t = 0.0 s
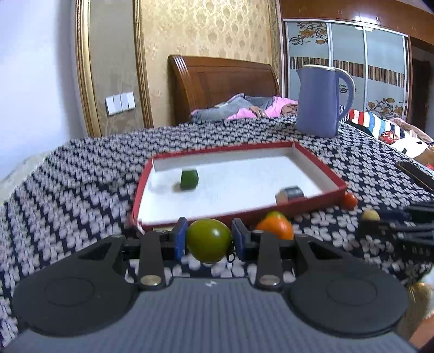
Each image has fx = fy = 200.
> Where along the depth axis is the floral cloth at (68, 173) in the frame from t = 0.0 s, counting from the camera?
432 mm
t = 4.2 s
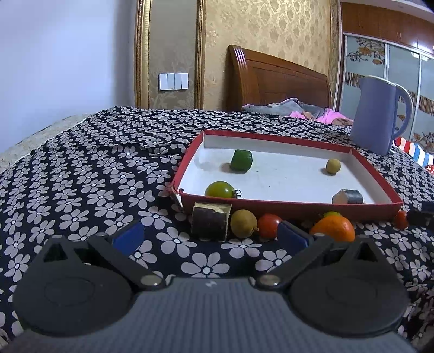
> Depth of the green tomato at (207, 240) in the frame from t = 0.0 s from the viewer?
121 mm
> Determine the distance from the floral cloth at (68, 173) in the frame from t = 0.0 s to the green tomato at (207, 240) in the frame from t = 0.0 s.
485 mm
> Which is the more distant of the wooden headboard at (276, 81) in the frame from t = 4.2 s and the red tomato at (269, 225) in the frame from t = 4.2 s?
the wooden headboard
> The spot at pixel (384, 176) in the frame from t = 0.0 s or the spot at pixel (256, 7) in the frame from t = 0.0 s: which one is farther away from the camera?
the spot at pixel (256, 7) in the frame from t = 0.0 s
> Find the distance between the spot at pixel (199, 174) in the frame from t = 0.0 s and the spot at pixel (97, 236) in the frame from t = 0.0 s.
214 mm
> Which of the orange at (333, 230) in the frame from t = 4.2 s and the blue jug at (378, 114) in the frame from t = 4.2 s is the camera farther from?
the blue jug
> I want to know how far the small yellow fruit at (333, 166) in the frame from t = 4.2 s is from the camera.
300 mm
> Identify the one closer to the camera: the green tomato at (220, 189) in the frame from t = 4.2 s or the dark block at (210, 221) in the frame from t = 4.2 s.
the dark block
